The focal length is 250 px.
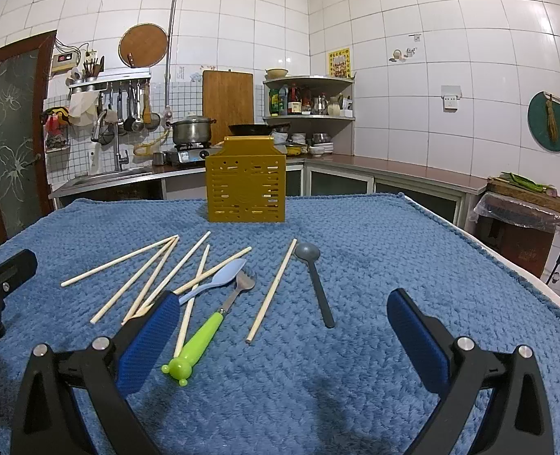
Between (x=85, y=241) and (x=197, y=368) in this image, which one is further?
(x=85, y=241)

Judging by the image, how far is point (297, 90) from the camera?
180.1cm

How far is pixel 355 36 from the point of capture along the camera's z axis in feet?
5.125

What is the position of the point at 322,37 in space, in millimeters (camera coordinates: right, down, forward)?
(395, -1763, 1829)

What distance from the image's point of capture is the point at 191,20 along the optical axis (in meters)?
1.338

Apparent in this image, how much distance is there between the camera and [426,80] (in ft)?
4.118

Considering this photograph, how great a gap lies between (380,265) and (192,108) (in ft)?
5.785

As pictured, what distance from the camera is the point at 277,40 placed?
5.892 feet

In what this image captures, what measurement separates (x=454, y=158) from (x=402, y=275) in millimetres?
1444

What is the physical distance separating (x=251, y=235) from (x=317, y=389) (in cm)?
29.6

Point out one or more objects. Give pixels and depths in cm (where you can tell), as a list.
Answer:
- green handle (199,343): 18.7 cm
- dark grey spoon (316,279): 29.2 cm
- light blue plastic spoon (216,279): 28.7 cm
- board (538,198)

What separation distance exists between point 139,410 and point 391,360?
201mm

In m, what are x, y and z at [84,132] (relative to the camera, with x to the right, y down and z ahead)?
(-1.310, -0.615, 1.210)

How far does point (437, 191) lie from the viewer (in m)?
0.926

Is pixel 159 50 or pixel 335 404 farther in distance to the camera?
pixel 159 50

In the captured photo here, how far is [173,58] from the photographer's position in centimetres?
139.1

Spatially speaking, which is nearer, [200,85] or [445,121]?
[445,121]

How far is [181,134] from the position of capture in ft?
4.315
